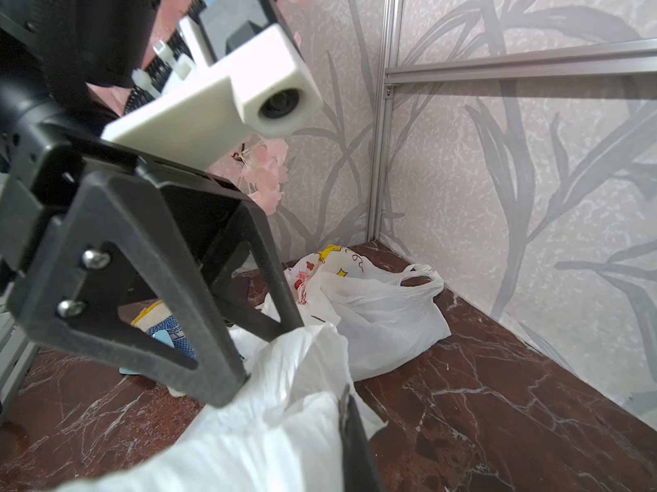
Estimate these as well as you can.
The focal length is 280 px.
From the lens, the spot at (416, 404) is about 0.362 metres away.
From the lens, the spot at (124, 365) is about 0.100 metres away.
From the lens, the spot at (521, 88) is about 0.430 metres away.
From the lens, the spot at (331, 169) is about 0.718 metres away.
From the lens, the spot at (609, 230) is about 0.366 metres away.
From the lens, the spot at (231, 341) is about 0.098 metres away.
